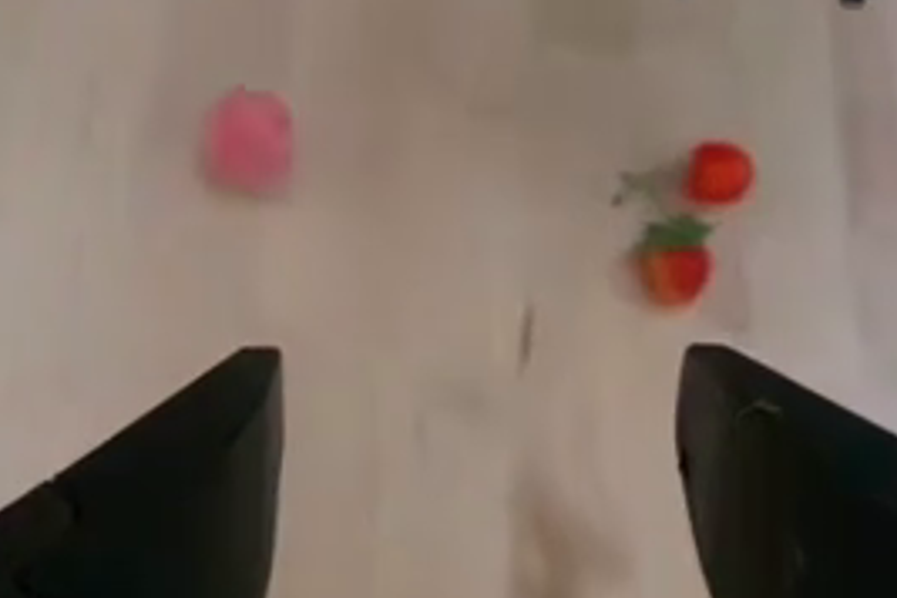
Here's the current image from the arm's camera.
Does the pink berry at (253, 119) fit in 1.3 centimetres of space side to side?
nope
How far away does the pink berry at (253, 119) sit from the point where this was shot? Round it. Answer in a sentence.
The pink berry at (253, 119) appears at a camera distance of 36 centimetres.
